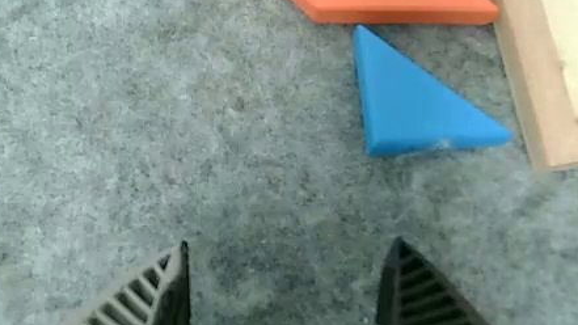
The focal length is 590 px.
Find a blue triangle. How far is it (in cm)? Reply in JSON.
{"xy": [412, 112], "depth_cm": 14.6}
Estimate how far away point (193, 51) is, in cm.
16.1
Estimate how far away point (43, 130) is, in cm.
15.8
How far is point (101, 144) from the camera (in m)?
0.156
